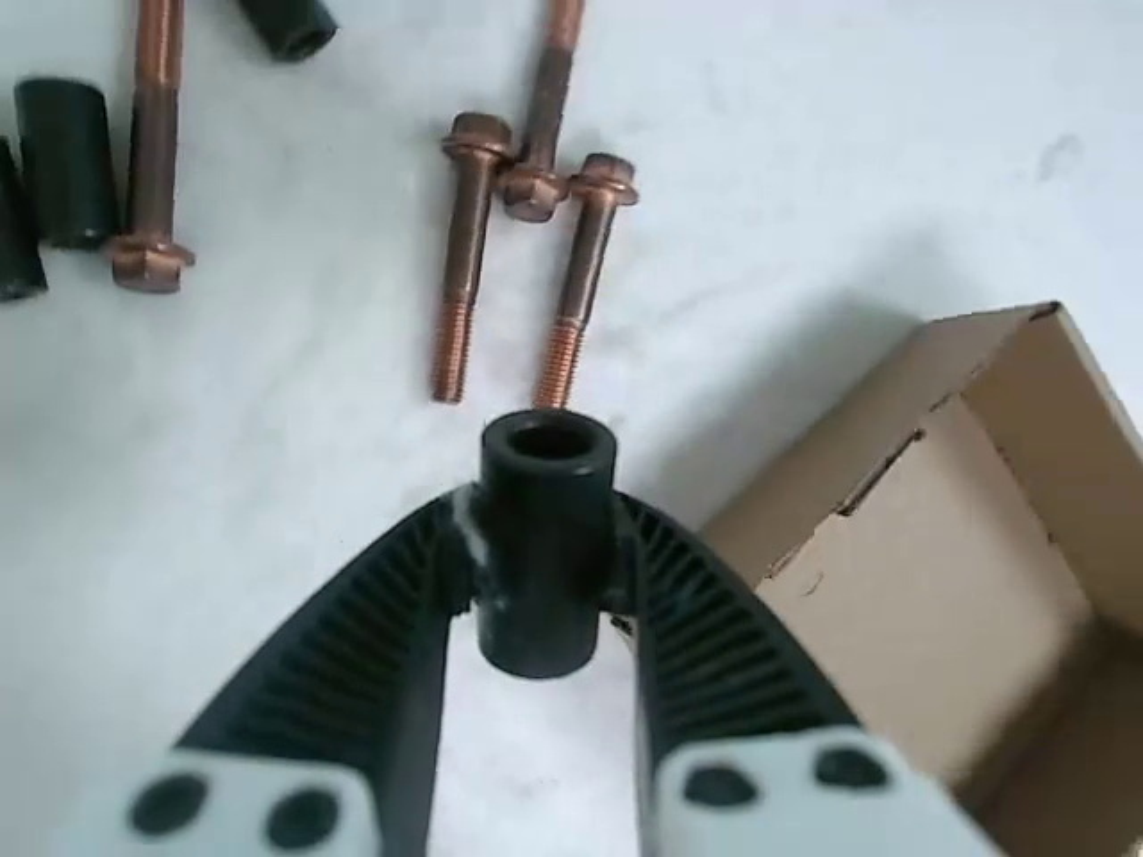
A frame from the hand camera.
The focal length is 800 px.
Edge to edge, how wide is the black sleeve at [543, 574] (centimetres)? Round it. Probably around 2 cm.
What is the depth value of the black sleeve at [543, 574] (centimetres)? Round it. 12 cm or so.
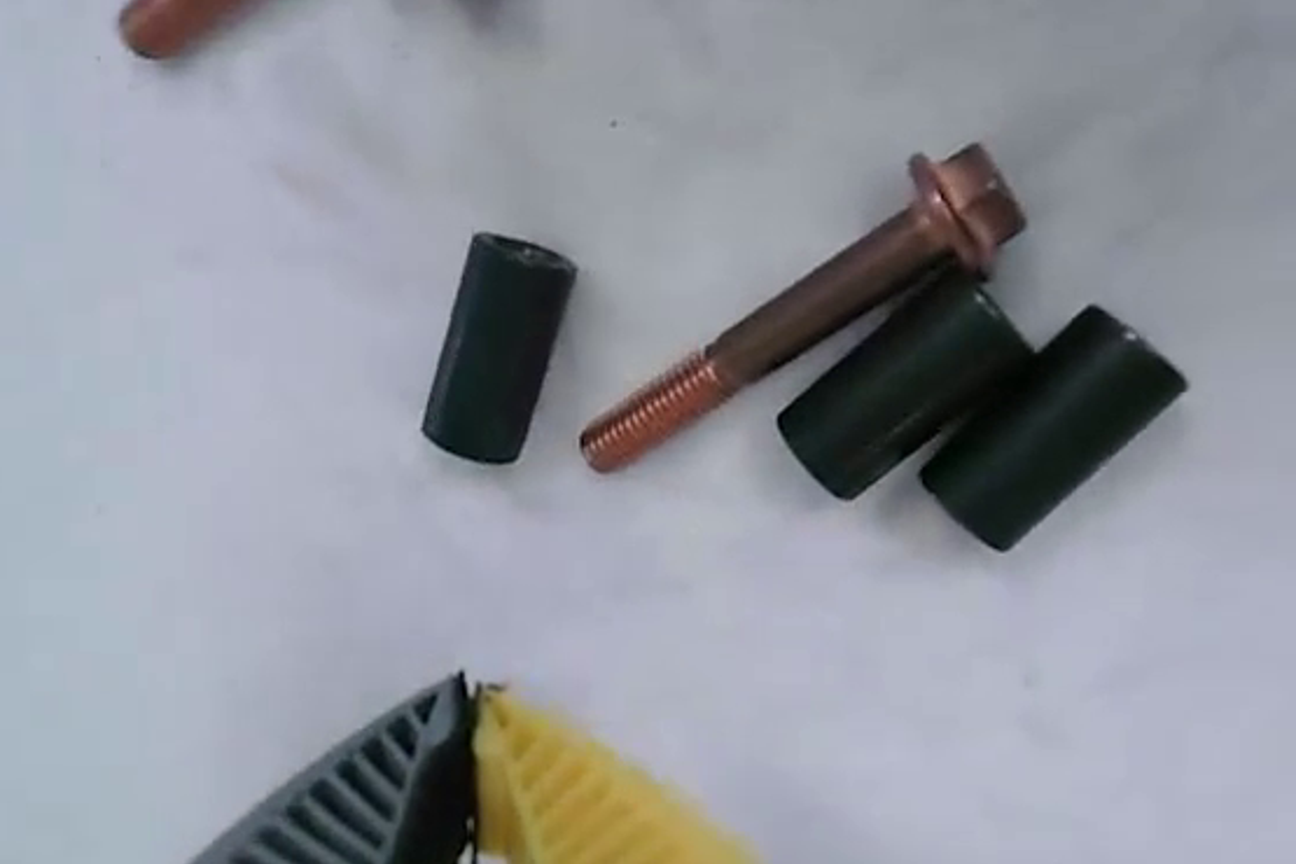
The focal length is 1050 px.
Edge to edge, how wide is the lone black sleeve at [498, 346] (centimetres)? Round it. Probably around 2 cm.
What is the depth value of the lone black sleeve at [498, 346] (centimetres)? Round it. 17 cm or so.
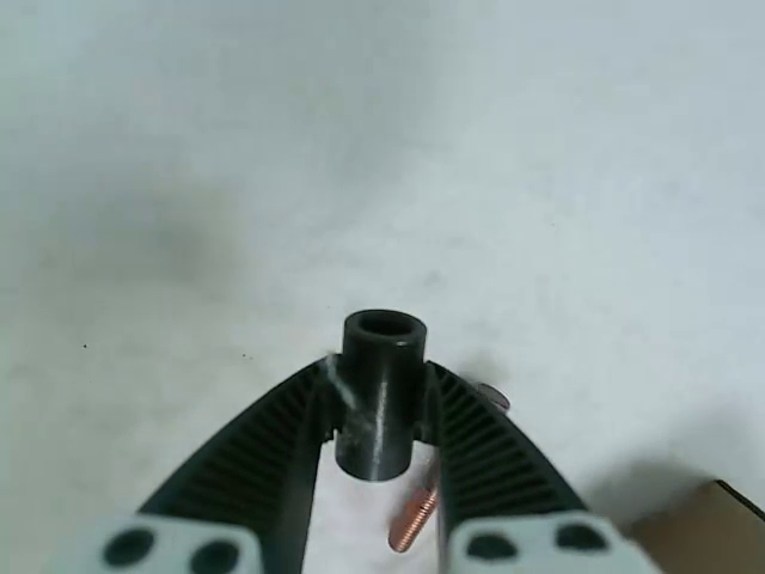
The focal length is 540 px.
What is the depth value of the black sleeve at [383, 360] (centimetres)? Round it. 12 cm or so.
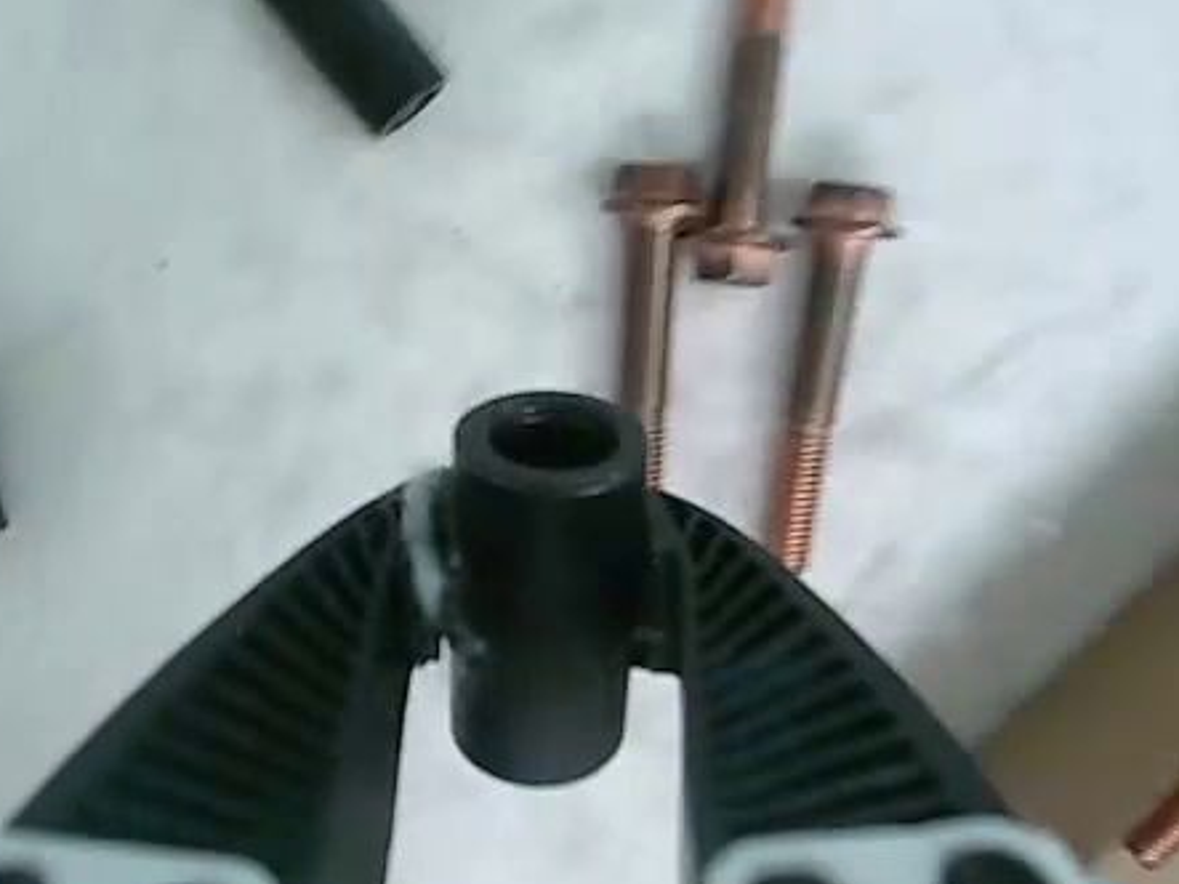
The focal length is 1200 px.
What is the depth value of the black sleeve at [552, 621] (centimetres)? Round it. 11 cm or so.
